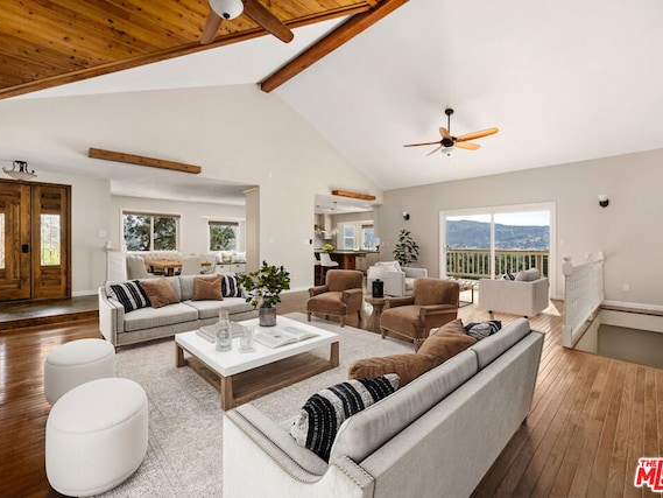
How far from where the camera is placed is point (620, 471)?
6.10 feet

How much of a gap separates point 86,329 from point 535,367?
5057 millimetres

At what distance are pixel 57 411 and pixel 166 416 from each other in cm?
79

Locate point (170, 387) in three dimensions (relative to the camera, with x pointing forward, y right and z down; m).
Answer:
(2.67, -1.39, 1.20)

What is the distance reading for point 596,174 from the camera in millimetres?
6232

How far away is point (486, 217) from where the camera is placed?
7753 millimetres

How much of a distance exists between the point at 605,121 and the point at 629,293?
3.07 meters

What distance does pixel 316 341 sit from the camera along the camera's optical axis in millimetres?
2928

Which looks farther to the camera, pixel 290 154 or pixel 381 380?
pixel 290 154

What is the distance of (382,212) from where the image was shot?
9.64 m

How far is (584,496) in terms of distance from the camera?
1.68 metres

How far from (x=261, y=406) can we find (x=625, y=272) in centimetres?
689

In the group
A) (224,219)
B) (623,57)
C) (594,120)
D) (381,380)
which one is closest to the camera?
(381,380)

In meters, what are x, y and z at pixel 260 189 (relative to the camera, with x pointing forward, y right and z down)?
(6.49, -1.49, -1.23)

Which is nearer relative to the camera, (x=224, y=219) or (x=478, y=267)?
(x=478, y=267)

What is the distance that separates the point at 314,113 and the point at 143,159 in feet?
12.2

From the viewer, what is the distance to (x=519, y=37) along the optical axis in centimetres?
418

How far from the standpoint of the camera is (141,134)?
4868mm

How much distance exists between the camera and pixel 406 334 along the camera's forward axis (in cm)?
368

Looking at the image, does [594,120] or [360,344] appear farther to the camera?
[594,120]

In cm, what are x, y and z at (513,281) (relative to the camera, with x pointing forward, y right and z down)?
(529, 294, 53)

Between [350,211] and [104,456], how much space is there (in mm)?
10853

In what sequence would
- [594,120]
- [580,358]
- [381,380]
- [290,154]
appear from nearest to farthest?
[381,380], [580,358], [594,120], [290,154]
